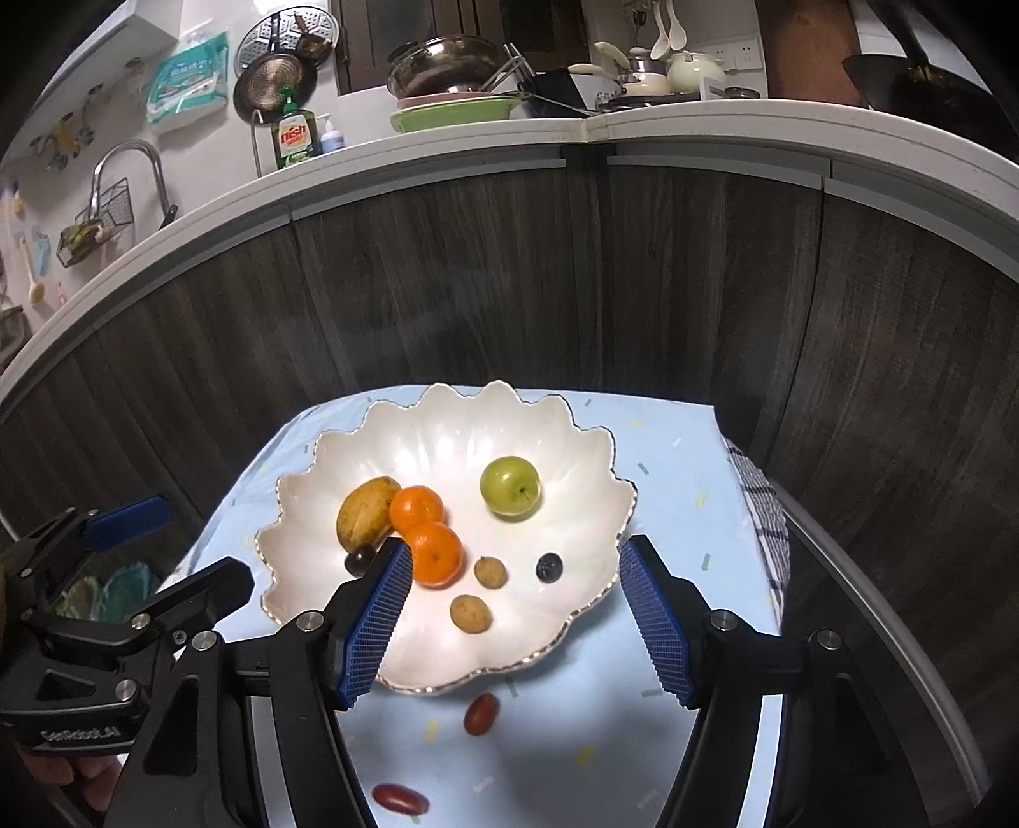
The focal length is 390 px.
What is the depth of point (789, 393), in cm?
32.0
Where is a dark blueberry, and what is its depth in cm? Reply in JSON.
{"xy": [549, 564], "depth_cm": 26.4}
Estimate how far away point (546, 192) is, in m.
0.495
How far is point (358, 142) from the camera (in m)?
0.713
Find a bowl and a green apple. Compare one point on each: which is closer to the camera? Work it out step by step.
Bowl: at (440, 441), depth ≈ 37.9 cm
Green apple: at (511, 484), depth ≈ 30.1 cm
Comparison: 30.1 < 37.9
Closer to the camera: green apple
